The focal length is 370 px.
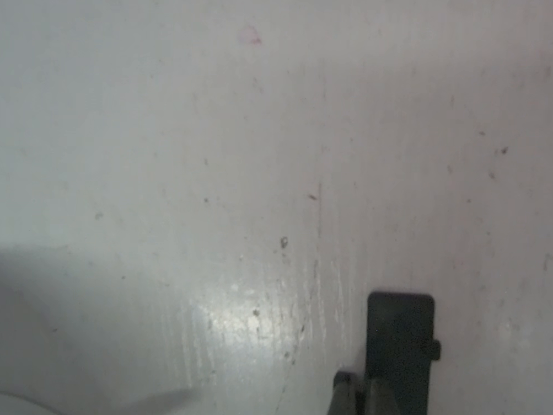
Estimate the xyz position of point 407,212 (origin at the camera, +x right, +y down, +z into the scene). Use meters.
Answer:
(0.032, 0.001, 0.084)

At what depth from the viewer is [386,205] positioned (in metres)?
0.085

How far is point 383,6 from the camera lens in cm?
7.7

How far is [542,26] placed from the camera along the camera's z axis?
0.228ft

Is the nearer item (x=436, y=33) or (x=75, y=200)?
(x=436, y=33)

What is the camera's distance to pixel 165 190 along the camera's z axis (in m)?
0.099

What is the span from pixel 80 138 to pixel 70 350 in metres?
0.056

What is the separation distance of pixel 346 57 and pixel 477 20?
0.029 m

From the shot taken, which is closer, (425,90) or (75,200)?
(425,90)

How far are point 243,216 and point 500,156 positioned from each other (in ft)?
0.205

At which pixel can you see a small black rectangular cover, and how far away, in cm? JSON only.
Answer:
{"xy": [401, 332], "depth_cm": 9.0}

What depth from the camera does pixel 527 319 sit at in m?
0.081

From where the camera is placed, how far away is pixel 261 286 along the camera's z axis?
0.320ft

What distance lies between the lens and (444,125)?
7.9 cm

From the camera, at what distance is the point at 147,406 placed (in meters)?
0.114

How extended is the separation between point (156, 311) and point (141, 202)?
28 millimetres

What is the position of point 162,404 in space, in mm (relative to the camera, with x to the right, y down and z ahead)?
(-31, 51, 112)
